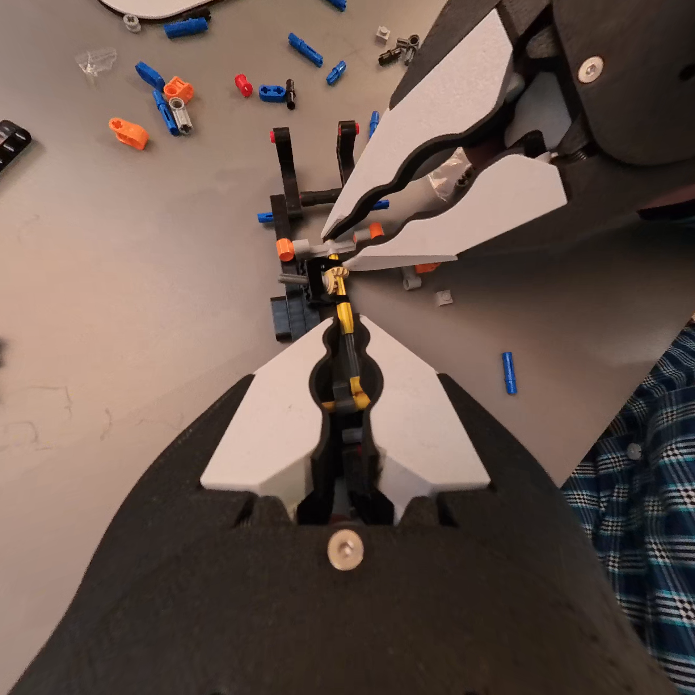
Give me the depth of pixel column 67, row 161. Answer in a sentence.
From the viewpoint of this photo, pixel column 67, row 161 is 149 mm away.
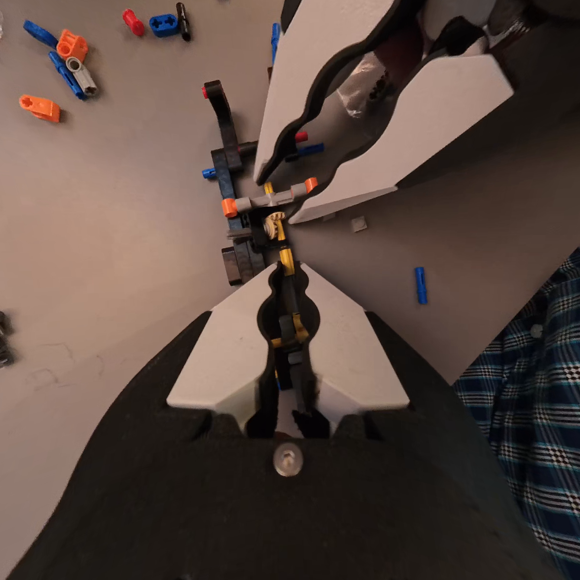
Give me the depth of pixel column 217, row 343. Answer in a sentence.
From the viewpoint of this photo, pixel column 217, row 343 is 81 mm away.
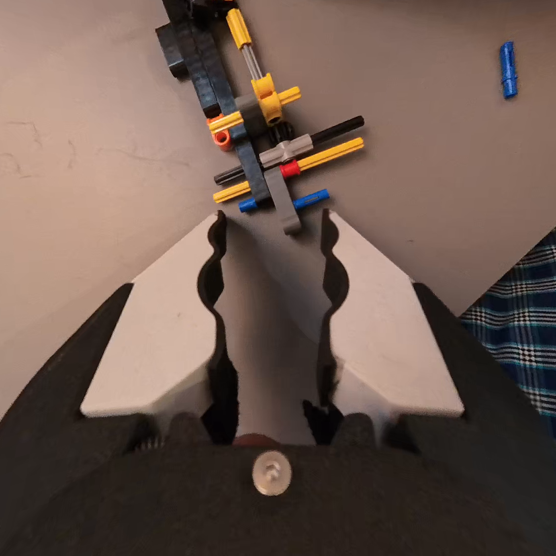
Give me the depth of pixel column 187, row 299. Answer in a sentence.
From the viewpoint of this photo, pixel column 187, row 299 is 87 mm away.
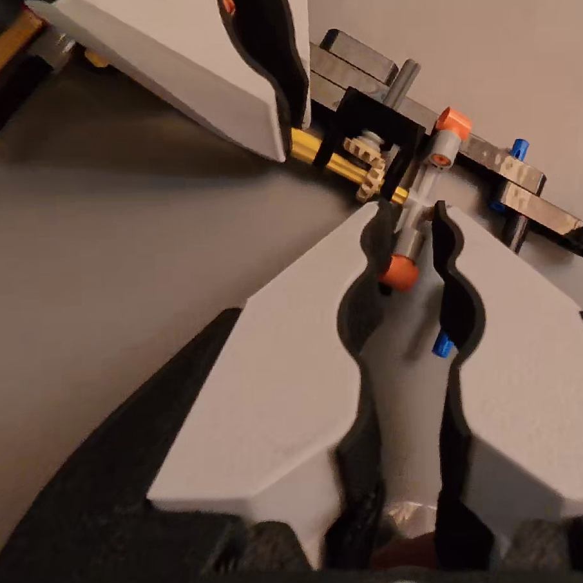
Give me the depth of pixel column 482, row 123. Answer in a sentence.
From the viewpoint of this photo, pixel column 482, row 123 is 154 mm away.
